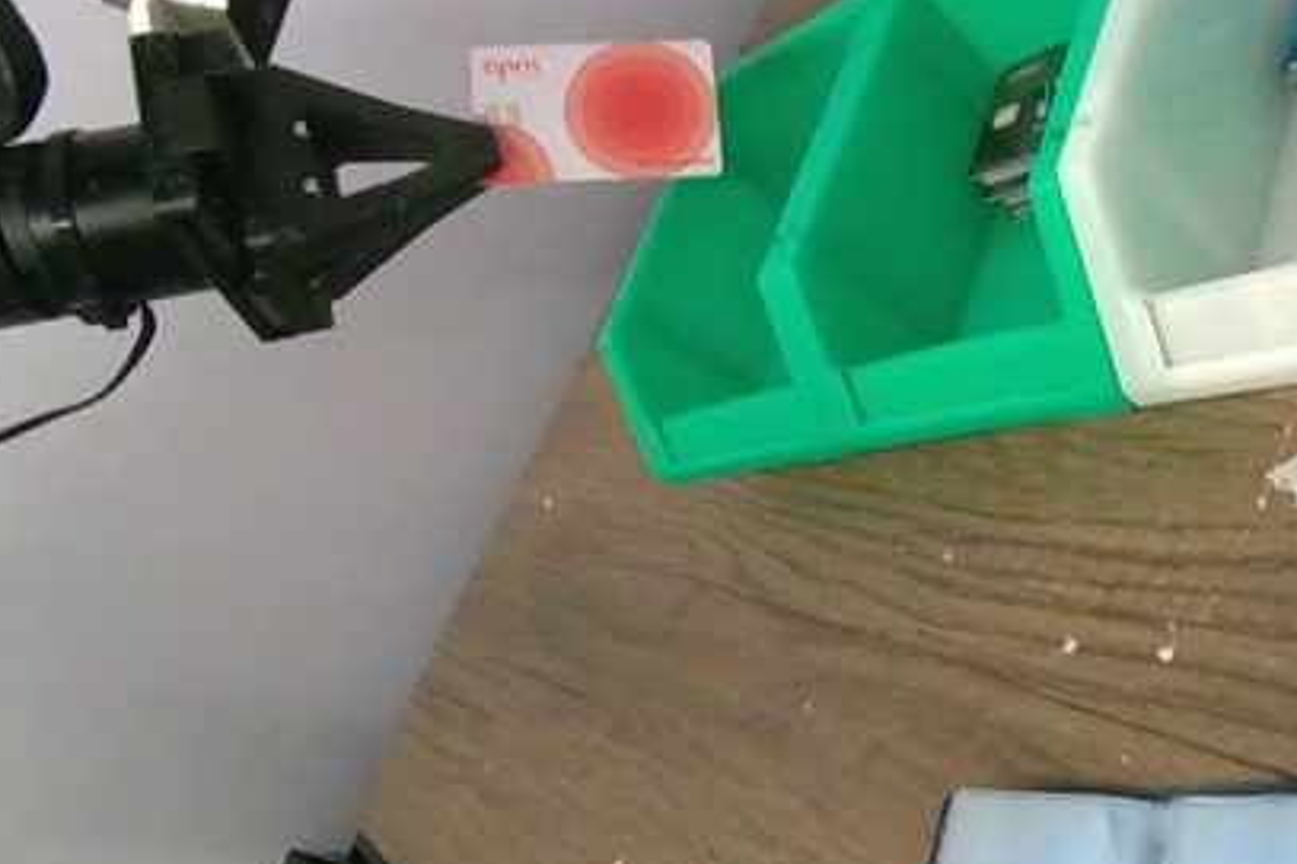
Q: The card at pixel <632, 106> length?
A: Roughly 3.3 inches.
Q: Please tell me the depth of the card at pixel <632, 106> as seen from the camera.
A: Roughly 17.3 inches.
